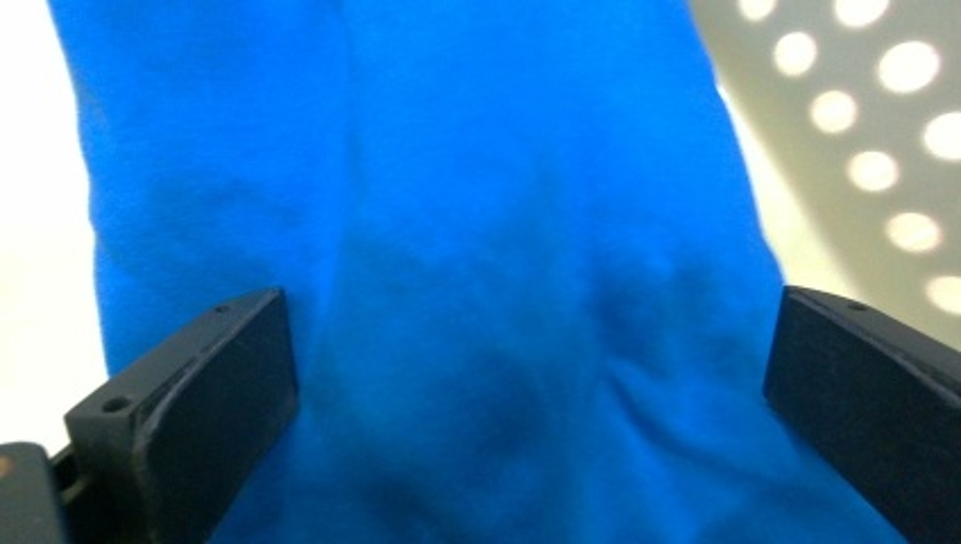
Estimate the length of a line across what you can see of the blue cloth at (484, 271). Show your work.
True size ≈ 11.5 cm
Edge pixels: (96, 271), (776, 271)
Size in pixels = 776 - 96 = 680 px
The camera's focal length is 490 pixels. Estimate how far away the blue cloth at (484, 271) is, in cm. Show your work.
Depth = focal length × true size / size in pixels = 490 × 11.5 / 680 = 8.3 cm
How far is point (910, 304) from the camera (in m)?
0.110
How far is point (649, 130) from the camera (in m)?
0.087
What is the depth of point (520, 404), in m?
0.082
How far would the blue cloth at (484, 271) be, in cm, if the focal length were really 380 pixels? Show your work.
Depth = focal length × true size / size in pixels = 380 × 11.5 / 680 = 6.4 cm
